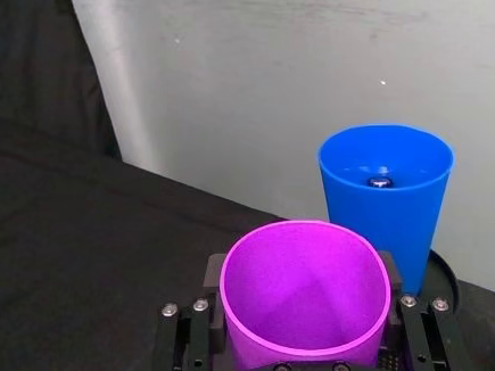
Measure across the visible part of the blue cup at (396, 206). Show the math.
True size ≈ 5.2 cm
Edges: (324, 188), (437, 217)
Size in pixels = sqrt((437 - 324)^2 + (217 - 188)^2) = 117 px
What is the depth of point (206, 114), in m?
0.877
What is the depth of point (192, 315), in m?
0.135
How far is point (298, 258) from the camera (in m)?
0.162
